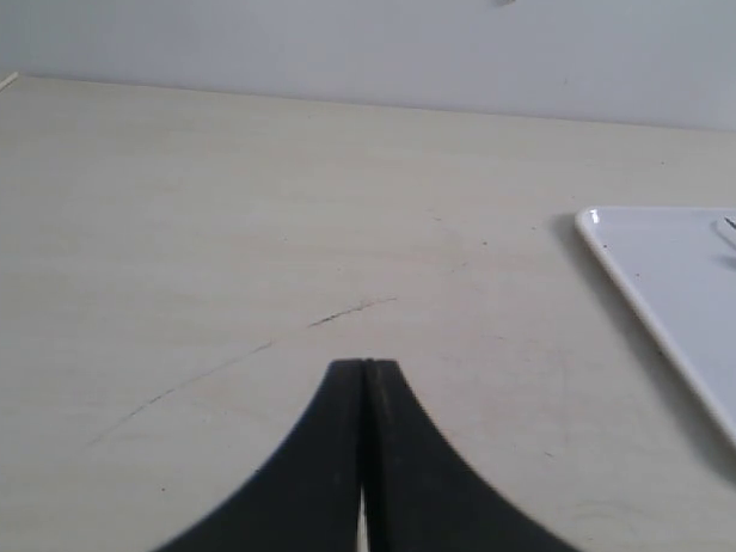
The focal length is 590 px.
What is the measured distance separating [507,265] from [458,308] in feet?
0.222

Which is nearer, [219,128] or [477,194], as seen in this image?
[477,194]

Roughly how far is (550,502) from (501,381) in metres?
0.075

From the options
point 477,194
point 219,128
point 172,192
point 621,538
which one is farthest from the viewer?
point 219,128

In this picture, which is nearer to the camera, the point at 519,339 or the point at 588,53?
the point at 519,339

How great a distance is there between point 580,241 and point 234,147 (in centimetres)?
32.1

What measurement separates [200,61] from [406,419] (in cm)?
62.2

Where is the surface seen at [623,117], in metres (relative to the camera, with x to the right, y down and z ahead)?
(0.294, -0.183, 0.678)

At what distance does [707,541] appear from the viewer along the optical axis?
28.5cm

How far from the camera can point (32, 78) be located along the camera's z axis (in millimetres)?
635

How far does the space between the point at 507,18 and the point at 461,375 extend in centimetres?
41.7

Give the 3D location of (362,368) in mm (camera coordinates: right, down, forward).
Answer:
(-1, 17, 112)

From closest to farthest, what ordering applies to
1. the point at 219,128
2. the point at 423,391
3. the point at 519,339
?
the point at 423,391
the point at 519,339
the point at 219,128

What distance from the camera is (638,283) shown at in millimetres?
437

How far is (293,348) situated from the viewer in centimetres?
35.7

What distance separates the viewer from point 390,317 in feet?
1.264

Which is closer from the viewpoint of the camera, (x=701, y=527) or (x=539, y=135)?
(x=701, y=527)

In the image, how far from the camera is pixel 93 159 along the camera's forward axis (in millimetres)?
510

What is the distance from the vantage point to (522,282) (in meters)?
0.427

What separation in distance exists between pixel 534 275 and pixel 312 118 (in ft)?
1.013

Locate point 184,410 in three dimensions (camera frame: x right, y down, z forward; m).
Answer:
(-0.097, 0.071, 0.315)

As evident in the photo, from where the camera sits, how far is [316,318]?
1.243ft

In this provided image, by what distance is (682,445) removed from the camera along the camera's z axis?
328 millimetres
